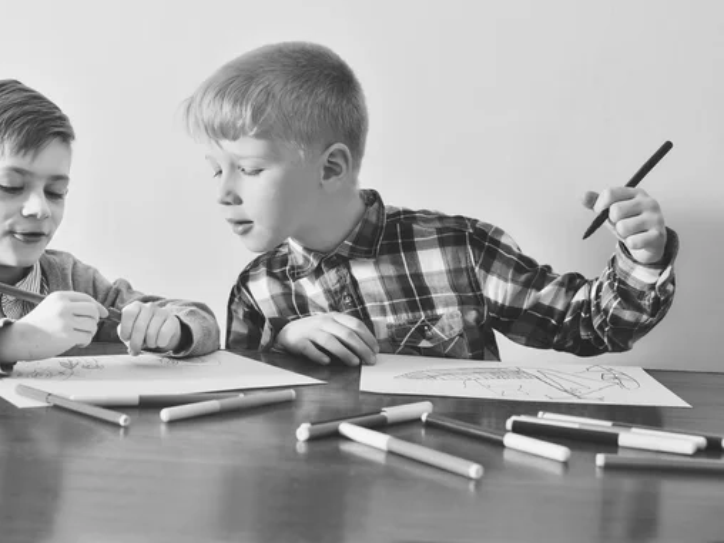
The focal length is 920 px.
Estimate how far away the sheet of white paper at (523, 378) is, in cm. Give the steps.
Edges: (360, 376), (672, 390)
True size ≈ 26.2 cm
Size in the image = sqrt((672 - 360)^2 + (390 - 376)^2) = 312 px
Depth = focal length * true size / size in the image = 920 * 26.2 / 312 = 77.3 cm
